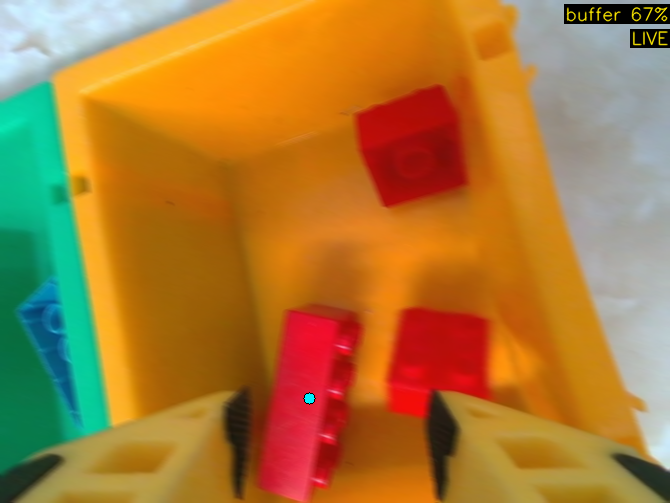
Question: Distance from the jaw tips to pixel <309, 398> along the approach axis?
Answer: 37 millimetres

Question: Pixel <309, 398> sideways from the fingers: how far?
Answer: 9 millimetres to the left

